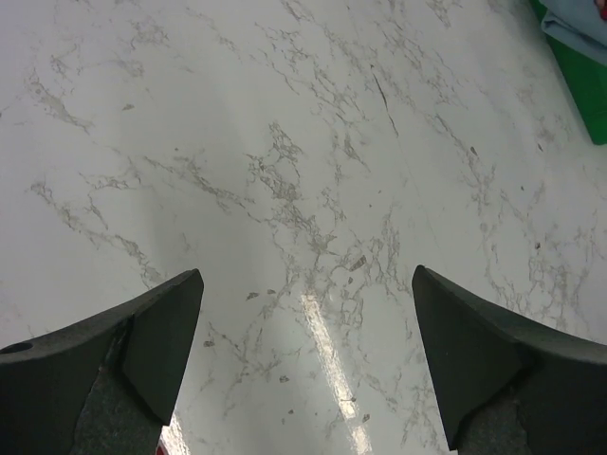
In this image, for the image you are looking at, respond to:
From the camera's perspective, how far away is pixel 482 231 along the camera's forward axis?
19.44 inches

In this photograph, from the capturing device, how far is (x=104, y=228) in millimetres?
349

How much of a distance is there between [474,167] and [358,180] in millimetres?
180

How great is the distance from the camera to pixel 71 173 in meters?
0.347

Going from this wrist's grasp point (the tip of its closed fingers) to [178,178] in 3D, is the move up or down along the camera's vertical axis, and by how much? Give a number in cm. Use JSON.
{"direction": "up", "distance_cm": 7.0}

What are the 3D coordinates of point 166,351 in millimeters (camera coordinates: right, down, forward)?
(-44, 37, 113)

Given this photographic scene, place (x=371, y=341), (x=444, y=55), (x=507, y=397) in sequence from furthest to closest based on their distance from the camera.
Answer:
(x=444, y=55) > (x=371, y=341) > (x=507, y=397)

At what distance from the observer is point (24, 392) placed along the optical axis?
0.058 meters

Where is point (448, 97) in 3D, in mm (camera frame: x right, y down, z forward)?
(192, -182, 510)

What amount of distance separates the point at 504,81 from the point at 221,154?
437 mm

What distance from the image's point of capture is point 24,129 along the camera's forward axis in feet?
1.114

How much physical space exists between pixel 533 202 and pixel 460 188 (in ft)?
0.428

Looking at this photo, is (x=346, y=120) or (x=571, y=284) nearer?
(x=346, y=120)

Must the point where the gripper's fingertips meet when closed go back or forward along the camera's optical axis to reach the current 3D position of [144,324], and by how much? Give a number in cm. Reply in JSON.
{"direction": "back", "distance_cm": 5.1}

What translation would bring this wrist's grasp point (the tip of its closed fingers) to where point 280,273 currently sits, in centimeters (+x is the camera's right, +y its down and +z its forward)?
(-2.9, 2.9, 24.8)

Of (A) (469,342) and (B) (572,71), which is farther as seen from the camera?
(B) (572,71)

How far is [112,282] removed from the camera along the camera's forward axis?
345mm

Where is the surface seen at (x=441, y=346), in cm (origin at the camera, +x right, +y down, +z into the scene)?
(4.2, 3.8, 11.9)

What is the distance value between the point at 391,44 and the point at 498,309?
0.481 m

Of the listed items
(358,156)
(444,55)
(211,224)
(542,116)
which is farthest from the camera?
(542,116)

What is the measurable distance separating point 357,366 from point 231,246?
190mm

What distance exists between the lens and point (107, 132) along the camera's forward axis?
14.27 inches

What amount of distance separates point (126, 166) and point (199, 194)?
0.074 m

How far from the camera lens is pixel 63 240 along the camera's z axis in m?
0.337

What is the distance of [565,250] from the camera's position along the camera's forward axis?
0.539 metres

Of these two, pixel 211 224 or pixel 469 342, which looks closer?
pixel 469 342

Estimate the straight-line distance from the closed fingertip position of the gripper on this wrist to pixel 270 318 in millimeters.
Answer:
252
